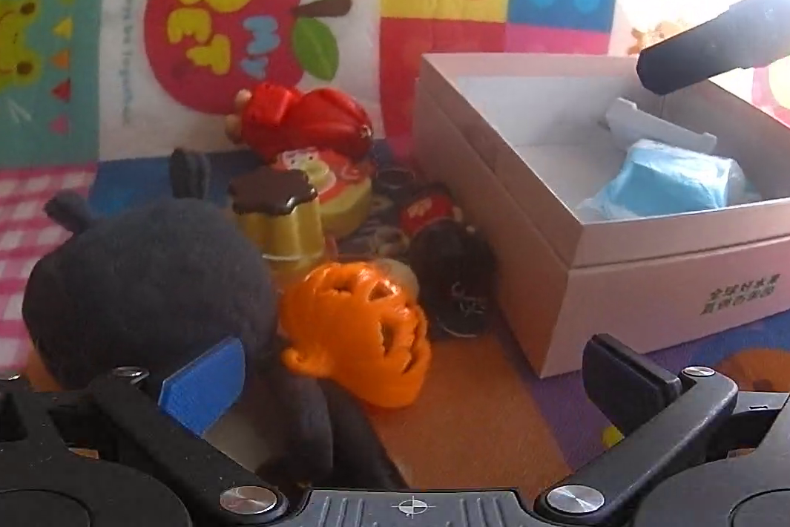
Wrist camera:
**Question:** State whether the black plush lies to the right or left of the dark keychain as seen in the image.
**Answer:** left

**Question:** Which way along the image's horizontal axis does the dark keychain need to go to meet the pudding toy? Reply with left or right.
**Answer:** left

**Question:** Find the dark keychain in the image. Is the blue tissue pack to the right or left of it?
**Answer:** right

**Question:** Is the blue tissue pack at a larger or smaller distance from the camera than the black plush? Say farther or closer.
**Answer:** farther

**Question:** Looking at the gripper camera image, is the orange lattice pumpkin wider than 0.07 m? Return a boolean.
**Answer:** false

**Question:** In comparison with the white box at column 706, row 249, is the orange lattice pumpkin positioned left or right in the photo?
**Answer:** left

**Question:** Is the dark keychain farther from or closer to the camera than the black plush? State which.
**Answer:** farther

